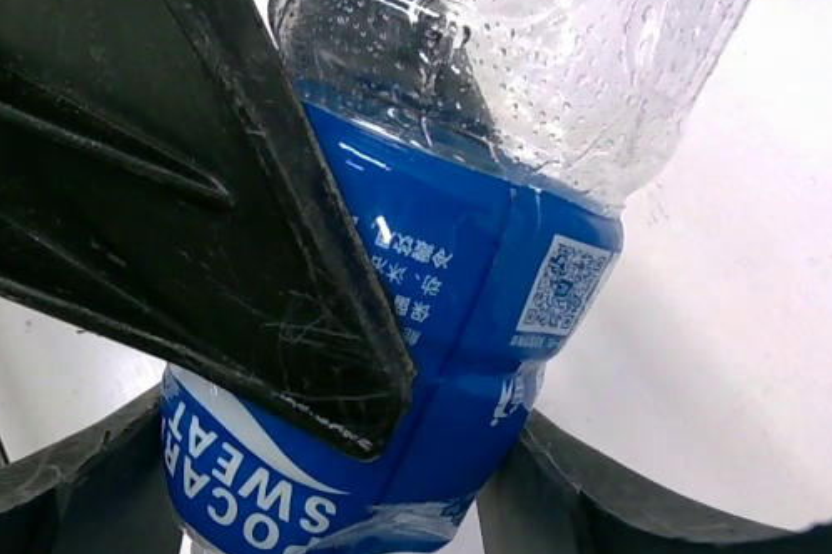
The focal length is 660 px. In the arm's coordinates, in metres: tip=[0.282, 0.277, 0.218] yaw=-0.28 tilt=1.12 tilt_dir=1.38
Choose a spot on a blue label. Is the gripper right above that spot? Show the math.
Blue label: at (492, 266)
Going straight down, the gripper lands at: (334, 388)
Error right in the image ≈ 0.036 m
Error up in the image ≈ 0.009 m
Image right, in the arm's axes = (cos(yaw), sin(yaw)) = (cos(-0.28), sin(-0.28)) = (0.961, -0.276)
Image up, in the arm's axes = (-sin(yaw), cos(yaw)) = (0.276, 0.961)
Move = error right * image right + error up * image up = 0.036 * (0.961, -0.276) + 0.009 * (0.276, 0.961) = (0.037, -0.001) m
New position = tip + move = (0.282, 0.277) + (0.037, -0.001) = (0.319, 0.276) m
Length of the move = sqrt(0.037^2 + (-0.001)^2) = 0.037 m
Lined up (within 0.02 m)? 0.037 >= 0.02, so no
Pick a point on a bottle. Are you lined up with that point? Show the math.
Bottle: at (448, 34)
Going straight down, the gripper lands at: (334, 388)
Error right in the image ≈ 0.032 m
Error up in the image ≈ 0.041 m
Image right, in the arm's axes = (cos(yaw), sin(yaw)) = (cos(-0.28), sin(-0.28)) = (0.961, -0.276)
Image up, in the arm's axes = (-sin(yaw), cos(yaw)) = (0.276, 0.961)
Move = error right * image right + error up * image up = 0.032 * (0.961, -0.276) + 0.041 * (0.276, 0.961) = (0.042, 0.031) m
New position = tip + move = (0.282, 0.277) + (0.042, 0.031) = (0.324, 0.308) m
Length of the move = sqrt(0.042^2 + 0.031^2) = 0.052 m
Lined up (within 0.02 m)? 0.052 >= 0.02, so no
